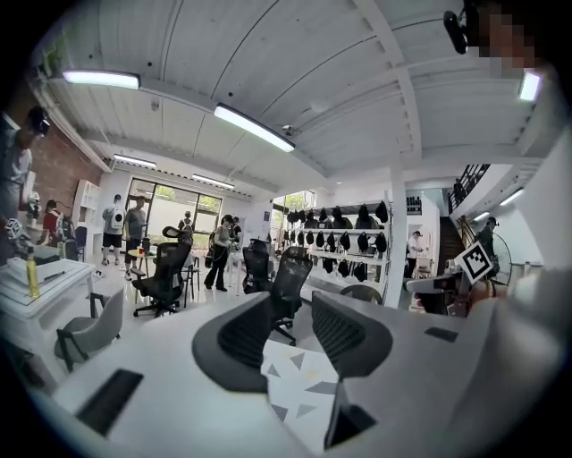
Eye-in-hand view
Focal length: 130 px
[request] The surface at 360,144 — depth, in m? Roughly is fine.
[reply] Approximately 1.93 m
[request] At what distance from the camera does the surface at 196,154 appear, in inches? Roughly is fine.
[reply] Approximately 100 in
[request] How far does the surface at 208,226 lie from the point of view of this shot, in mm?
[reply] Approximately 4081 mm
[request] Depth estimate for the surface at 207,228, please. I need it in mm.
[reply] Approximately 4065 mm
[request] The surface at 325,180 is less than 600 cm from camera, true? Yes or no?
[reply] Yes
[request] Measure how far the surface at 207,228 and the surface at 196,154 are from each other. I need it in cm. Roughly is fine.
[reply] Approximately 237 cm
